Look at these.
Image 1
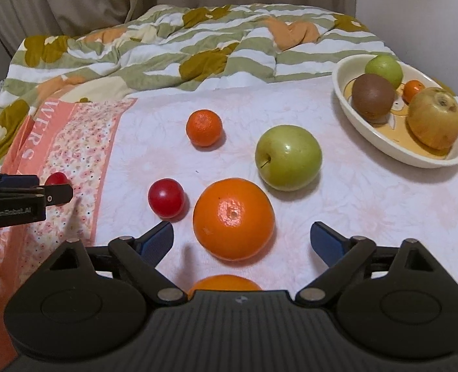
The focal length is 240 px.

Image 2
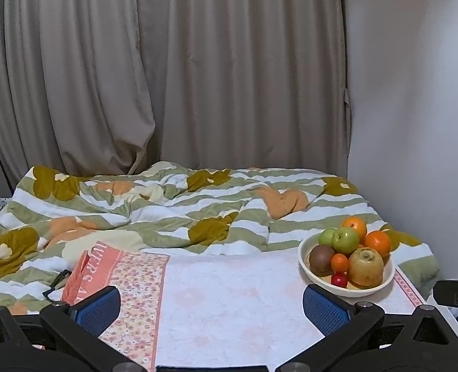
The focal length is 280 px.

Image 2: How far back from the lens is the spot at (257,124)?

~1608mm

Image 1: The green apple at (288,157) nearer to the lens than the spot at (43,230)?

yes

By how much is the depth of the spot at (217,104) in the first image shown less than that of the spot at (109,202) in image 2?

864mm

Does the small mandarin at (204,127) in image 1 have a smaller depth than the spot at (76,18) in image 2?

yes

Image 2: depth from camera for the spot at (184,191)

~1325mm

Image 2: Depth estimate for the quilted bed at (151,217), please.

~1075mm

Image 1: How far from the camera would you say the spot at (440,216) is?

~173mm

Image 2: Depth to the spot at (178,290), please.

~482mm

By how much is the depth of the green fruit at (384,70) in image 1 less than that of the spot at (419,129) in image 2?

728mm

